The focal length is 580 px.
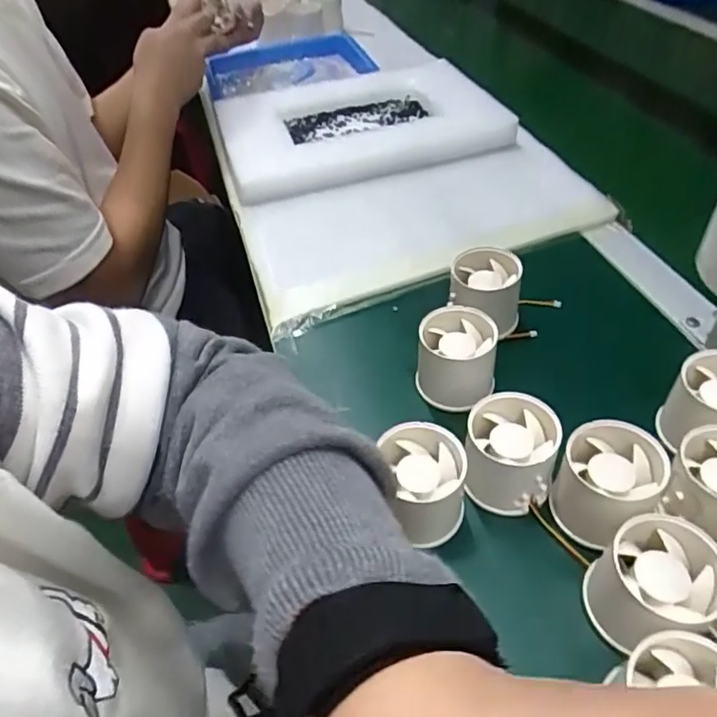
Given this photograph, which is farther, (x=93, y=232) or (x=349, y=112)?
(x=349, y=112)

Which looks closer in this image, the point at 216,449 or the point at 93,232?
the point at 216,449

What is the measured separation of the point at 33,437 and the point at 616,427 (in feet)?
0.943

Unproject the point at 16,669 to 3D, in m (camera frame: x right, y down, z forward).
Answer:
(-0.105, 0.095, 0.177)

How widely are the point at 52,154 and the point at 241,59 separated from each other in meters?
0.421

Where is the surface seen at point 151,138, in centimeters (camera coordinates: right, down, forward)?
(-27.4, -29.1, 76.5)

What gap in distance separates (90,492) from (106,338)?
0.064 metres

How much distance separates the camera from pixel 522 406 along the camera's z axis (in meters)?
0.347

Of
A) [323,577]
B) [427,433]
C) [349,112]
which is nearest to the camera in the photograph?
[323,577]

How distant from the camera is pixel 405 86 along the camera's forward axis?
663 mm

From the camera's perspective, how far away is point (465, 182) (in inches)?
24.51

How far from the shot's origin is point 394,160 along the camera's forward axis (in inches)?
23.96

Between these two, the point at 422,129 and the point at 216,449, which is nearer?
the point at 216,449

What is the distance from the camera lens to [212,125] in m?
0.732

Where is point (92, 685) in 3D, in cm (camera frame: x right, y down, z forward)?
(-9.3, 11.4, 20.2)

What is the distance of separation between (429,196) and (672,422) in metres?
0.357

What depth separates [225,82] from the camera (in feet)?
2.966

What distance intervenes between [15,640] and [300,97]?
633 mm

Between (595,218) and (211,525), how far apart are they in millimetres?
463

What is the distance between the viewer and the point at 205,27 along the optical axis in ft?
2.614

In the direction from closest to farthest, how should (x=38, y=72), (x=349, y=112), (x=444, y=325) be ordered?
(x=444, y=325) < (x=38, y=72) < (x=349, y=112)

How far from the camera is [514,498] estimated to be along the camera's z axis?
336 millimetres

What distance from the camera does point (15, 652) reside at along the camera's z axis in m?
0.179
